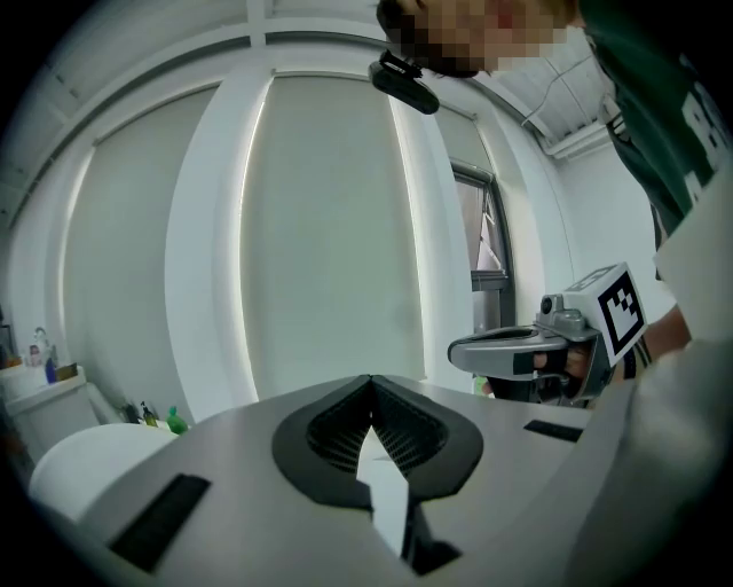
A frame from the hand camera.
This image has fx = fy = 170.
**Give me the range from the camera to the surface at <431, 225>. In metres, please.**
The camera is 0.655 m from the surface at <431, 225>.

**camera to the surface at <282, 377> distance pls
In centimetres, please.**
58.8 cm or so.

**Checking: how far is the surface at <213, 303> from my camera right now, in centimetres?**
Its depth is about 40.3 cm.

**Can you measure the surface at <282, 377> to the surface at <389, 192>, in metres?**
roughly 0.898 m

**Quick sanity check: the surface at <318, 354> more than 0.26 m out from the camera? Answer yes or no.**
yes

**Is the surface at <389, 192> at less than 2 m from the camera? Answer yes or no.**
yes

